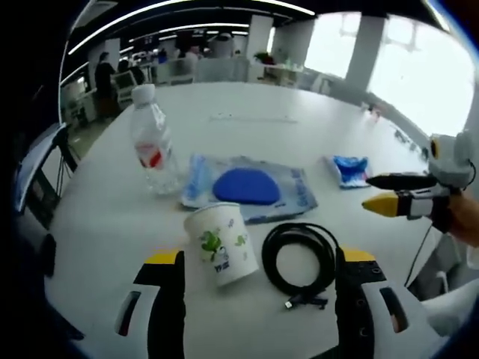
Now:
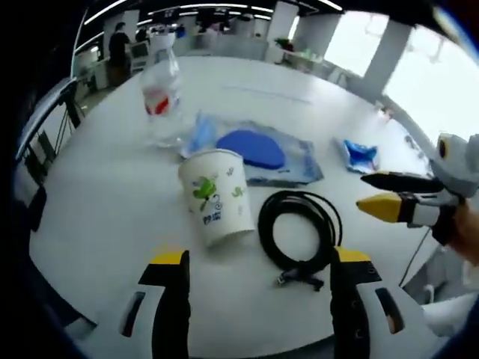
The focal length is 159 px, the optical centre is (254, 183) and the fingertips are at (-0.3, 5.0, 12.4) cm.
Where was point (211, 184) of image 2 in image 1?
[216, 237]
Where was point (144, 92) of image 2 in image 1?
[136, 145]
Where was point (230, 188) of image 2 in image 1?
[233, 238]
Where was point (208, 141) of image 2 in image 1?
[205, 186]
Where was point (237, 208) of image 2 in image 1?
[242, 255]
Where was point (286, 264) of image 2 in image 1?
[292, 291]
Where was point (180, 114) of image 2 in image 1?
[174, 161]
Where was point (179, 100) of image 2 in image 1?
[171, 150]
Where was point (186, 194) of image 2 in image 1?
[194, 245]
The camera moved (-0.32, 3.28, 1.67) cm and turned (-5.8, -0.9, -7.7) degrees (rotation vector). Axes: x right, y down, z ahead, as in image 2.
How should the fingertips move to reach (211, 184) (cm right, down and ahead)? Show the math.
In image 1: (216, 237)
Lens distortion: too large to triangulate
Depth ~ 13.7 cm
Right of the camera = (x - centre x) * depth / focal length = (211 - 254) * 13.7 / 159 = -3.7 cm
Down from the camera = (y - centre y) * depth / focal length = (184 - 183) * 13.7 / 159 = 0.1 cm
From the fingertips = (right, down, depth) - fingertips = (-3.7, 0.1, 13.7) - (-0.3, 5.0, 12.4) = (-3.4, -4.9, 1.3) cm
Is that point where the fingertips would close? no
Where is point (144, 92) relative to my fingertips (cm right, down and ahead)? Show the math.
In image 1: (136, 145)
Lens distortion: too large to triangulate
Depth ~ 14.5 cm
Right of the camera ~ -14.4 cm
Down from the camera ~ -12.0 cm
From the fingertips = (right, down, depth) - fingertips = (-14.4, -12.0, 14.5) - (-0.3, 5.0, 12.4) = (-14.1, -17.0, 2.1) cm
Is that point where the fingertips would close? no
